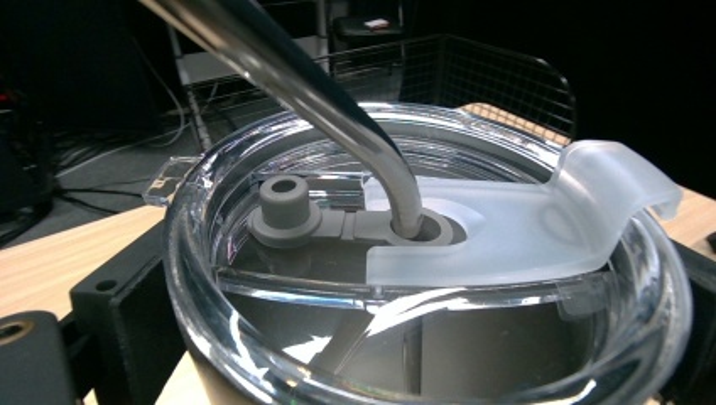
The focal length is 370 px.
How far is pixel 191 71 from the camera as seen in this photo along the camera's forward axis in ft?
5.973

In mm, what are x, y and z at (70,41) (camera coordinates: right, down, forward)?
(-1236, -693, 1559)

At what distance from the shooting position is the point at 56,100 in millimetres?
1753

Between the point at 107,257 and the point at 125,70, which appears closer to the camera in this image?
the point at 107,257

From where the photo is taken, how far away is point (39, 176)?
1442 millimetres

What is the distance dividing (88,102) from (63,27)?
1.076 ft

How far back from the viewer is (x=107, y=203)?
1507 millimetres

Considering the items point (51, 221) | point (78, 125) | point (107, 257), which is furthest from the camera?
point (78, 125)

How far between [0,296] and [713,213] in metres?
0.783

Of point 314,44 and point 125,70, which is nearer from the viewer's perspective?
point 125,70

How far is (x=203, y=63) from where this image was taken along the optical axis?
1834 millimetres

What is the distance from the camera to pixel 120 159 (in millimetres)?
1786

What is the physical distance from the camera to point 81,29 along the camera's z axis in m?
1.516

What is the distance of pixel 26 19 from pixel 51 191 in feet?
2.424

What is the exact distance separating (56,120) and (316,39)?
4.558 ft

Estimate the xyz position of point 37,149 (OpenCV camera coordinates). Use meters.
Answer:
(-1.388, -0.232, 1.575)

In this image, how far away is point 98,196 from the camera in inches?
60.66

